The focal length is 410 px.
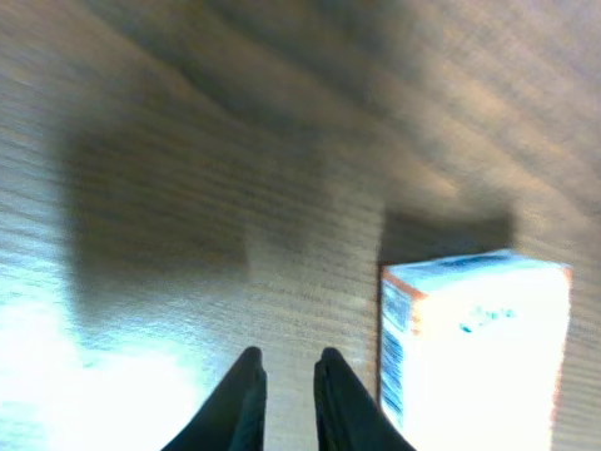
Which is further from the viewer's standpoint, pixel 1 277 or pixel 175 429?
pixel 175 429

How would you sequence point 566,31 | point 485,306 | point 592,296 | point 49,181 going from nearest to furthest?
1. point 49,181
2. point 485,306
3. point 566,31
4. point 592,296

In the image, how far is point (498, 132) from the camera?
143 mm

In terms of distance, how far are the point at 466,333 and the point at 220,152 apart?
88 millimetres

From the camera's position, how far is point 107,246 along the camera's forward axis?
10.6 cm

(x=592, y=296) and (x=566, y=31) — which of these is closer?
(x=566, y=31)

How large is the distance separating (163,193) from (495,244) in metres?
0.118

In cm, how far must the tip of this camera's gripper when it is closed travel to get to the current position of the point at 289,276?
3.6

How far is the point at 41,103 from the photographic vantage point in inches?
3.73

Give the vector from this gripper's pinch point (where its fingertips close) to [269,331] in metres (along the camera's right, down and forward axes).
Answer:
(-0.005, -0.001, 0.032)

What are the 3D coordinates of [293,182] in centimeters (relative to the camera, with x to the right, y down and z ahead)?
(-0.2, -1.3, 12.1)

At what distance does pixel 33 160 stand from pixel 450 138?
0.123 m

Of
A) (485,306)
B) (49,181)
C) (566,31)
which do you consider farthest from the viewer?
(566,31)

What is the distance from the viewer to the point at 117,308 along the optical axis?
10.9cm

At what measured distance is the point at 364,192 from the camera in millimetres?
130

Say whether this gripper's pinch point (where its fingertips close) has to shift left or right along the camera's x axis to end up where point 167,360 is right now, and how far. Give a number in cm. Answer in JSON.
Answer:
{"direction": "left", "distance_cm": 3.4}

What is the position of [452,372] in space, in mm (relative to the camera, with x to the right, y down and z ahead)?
(45, 43, 121)

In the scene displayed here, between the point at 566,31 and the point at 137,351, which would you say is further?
the point at 566,31

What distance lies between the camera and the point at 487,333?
0.122m

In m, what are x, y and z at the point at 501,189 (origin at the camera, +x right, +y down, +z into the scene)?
(0.072, -0.013, 0.149)

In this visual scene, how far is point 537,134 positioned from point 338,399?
0.424 feet

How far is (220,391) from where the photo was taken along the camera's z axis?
0.072 m

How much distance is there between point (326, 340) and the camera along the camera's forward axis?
135 millimetres

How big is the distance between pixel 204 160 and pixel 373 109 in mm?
54

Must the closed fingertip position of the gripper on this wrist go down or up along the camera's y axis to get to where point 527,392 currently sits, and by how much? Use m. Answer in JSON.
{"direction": "down", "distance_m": 0.019}

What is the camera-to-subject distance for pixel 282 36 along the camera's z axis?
0.367ft

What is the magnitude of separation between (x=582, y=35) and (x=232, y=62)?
129mm
